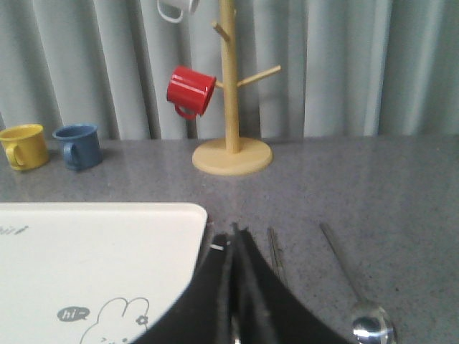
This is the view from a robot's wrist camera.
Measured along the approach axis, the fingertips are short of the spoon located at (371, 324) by 15.5 cm.
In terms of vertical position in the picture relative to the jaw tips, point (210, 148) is further up.
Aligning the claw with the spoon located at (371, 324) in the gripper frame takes 12.7 cm to the right and 18.0 cm down.
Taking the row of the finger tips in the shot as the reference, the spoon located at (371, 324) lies below it.
